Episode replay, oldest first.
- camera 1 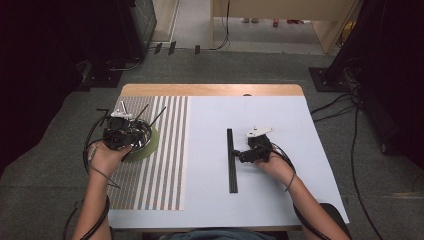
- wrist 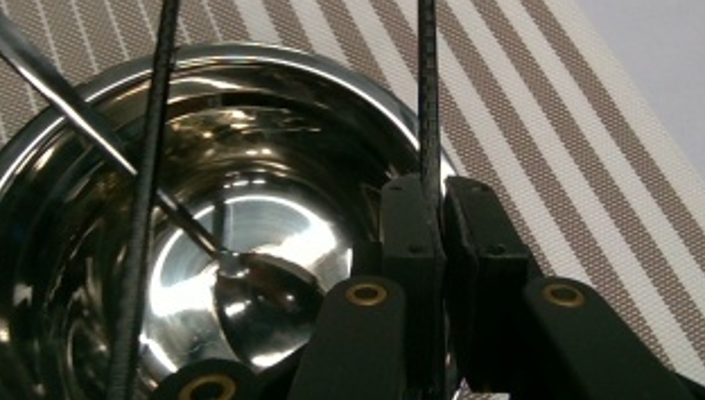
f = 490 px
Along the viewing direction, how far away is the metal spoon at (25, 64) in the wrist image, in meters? 0.137 m
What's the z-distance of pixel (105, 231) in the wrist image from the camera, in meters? 0.163 m
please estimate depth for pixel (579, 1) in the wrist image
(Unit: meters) 0.230 m
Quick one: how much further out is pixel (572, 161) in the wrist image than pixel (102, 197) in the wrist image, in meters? 0.041 m
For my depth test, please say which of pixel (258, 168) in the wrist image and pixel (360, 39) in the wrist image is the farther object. pixel (360, 39) in the wrist image
